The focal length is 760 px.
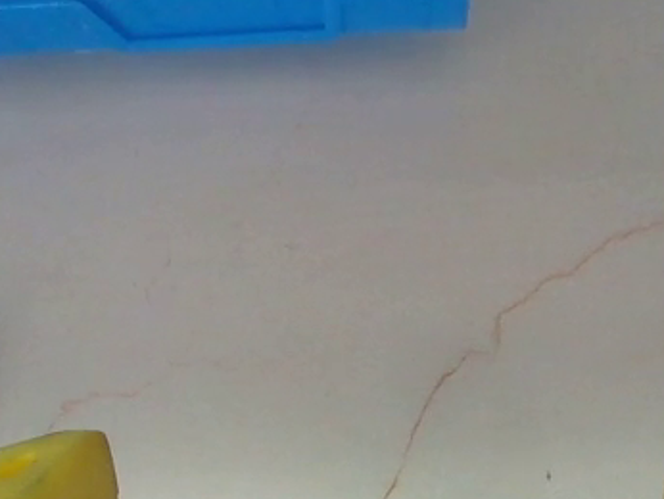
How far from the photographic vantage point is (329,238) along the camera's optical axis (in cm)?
24.8

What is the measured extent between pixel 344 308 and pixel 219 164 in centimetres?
6.5

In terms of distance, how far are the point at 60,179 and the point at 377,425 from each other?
0.135 meters

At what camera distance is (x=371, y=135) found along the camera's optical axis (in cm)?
25.3

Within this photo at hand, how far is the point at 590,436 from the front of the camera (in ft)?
0.747

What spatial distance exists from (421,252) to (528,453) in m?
0.070

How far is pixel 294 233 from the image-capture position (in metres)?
0.250

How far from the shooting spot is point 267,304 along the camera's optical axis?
24.7 centimetres

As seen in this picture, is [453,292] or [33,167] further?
[33,167]

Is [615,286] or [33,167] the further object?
[33,167]

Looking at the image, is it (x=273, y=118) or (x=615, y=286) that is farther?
(x=273, y=118)

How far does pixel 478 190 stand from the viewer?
9.63 inches

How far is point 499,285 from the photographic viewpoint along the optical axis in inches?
9.40

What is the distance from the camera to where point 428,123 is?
251 millimetres

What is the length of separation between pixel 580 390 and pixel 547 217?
55 millimetres

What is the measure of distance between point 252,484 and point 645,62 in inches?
7.39

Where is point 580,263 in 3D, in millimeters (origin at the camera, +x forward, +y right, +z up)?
(237, 79, -5)

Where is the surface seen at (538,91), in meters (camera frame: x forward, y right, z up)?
(0.248, 0.070, 0.053)

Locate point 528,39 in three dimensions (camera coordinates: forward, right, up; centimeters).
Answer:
(25.1, 6.8, 7.2)

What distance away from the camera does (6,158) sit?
0.878ft

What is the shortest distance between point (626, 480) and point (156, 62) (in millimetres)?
207
